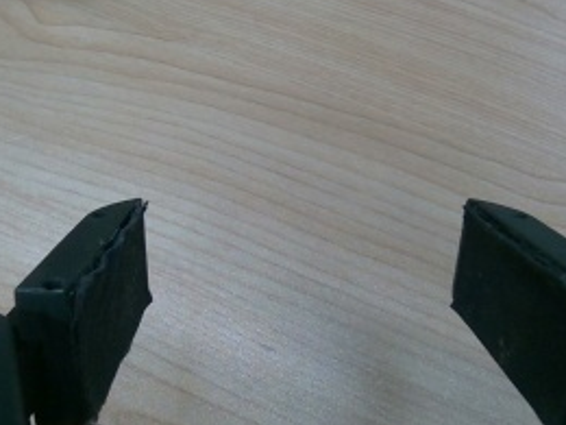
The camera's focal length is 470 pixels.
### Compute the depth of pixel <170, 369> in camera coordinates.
Approximately 0.131 metres.

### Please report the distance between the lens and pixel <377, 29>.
Approximately 0.204 metres.

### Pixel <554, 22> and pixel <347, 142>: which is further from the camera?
Pixel <554, 22>.

